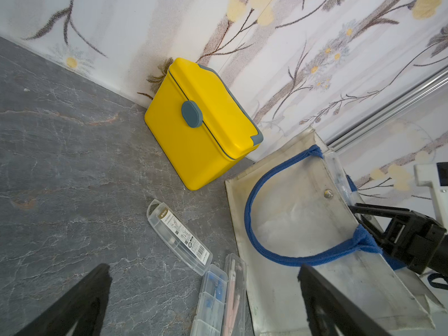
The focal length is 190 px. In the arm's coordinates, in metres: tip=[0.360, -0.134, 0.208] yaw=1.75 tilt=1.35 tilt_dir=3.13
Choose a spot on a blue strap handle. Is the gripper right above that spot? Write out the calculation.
Blue strap handle: pixel (361, 242)
Going straight down, the gripper lands at: (88, 327)
Error right in the image: about 0.226 m
Error up in the image: about 0.073 m
Image right, in the arm's axes = (cos(yaw), sin(yaw)) = (cos(1.75), sin(1.75)) = (-0.178, 0.984)
Image up, in the arm's axes = (-sin(yaw), cos(yaw)) = (-0.984, -0.178)
Move = error right * image right + error up * image up = 0.226 * (-0.178, 0.984) + 0.073 * (-0.984, -0.178) = (-0.112, 0.209) m
New position = tip + move = (0.360, -0.134) + (-0.112, 0.209) = (0.248, 0.075) m
Distance to move = sqrt((-0.112)^2 + 0.209^2) = 0.237 m
Lined up (within 0.02 m)? 0.237 >= 0.02, so no
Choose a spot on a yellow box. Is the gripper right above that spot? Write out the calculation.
Yellow box: pixel (206, 133)
Going straight down, the gripper lands at: (88, 327)
Error right in the image: about 0.058 m
Error up in the image: about 0.244 m
Image right, in the arm's axes = (cos(yaw), sin(yaw)) = (cos(1.75), sin(1.75)) = (-0.178, 0.984)
Image up, in the arm's axes = (-sin(yaw), cos(yaw)) = (-0.984, -0.178)
Move = error right * image right + error up * image up = 0.058 * (-0.178, 0.984) + 0.244 * (-0.984, -0.178) = (-0.250, 0.014) m
New position = tip + move = (0.360, -0.134) + (-0.250, 0.014) = (0.110, -0.120) m
Distance to move = sqrt((-0.250)^2 + 0.014^2) = 0.250 m
Lined up (within 0.02 m)? 0.250 >= 0.02, so no
